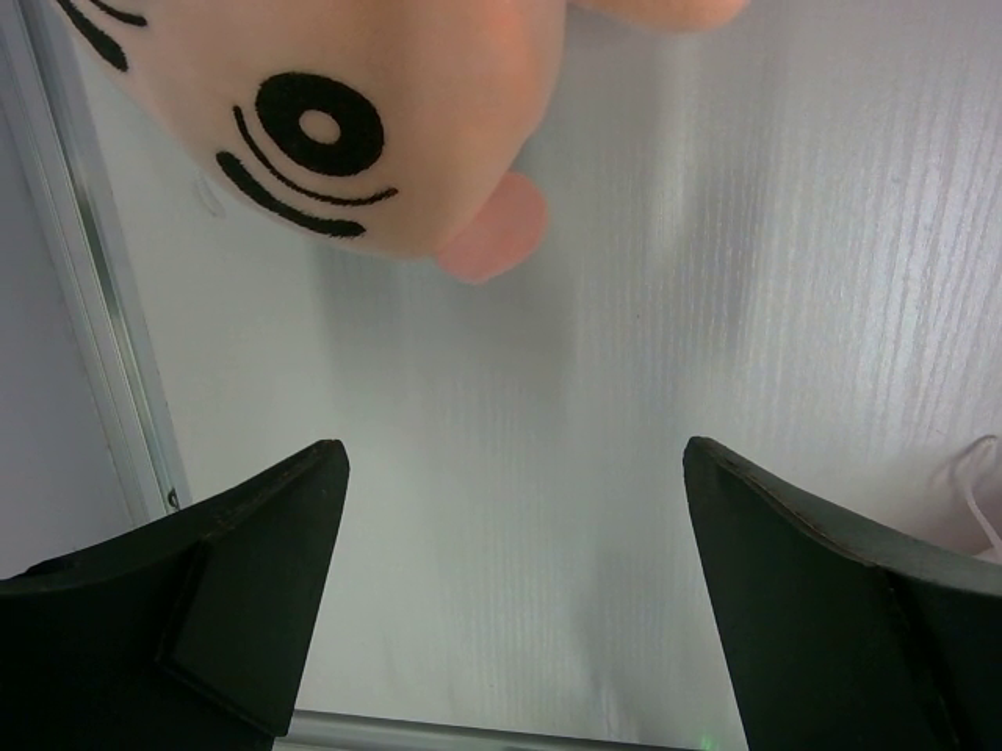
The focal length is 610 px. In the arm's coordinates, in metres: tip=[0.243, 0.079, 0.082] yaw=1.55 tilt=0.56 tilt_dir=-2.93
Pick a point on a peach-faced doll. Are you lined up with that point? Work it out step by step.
Peach-faced doll: pixel (360, 110)
Going straight down, the gripper lands at: (543, 369)
Gap right in the image ≈ -0.025 m
Gap up in the image ≈ 0.077 m
Image right, in the arm's axes = (cos(yaw), sin(yaw)) = (cos(1.55), sin(1.55)) = (0.021, 1.000)
Image up, in the arm's axes = (-sin(yaw), cos(yaw)) = (-1.000, 0.021)
Move = gap right * image right + gap up * image up = -0.025 * (0.021, 1.000) + 0.077 * (-1.000, 0.021) = (-0.078, -0.023) m
New position = tip + move = (0.243, 0.079) + (-0.078, -0.023) = (0.165, 0.056) m
Distance to move = sqrt((-0.078)^2 + (-0.023)^2) = 0.081 m
Lined up (within 0.02 m)? 0.081 >= 0.02, so no
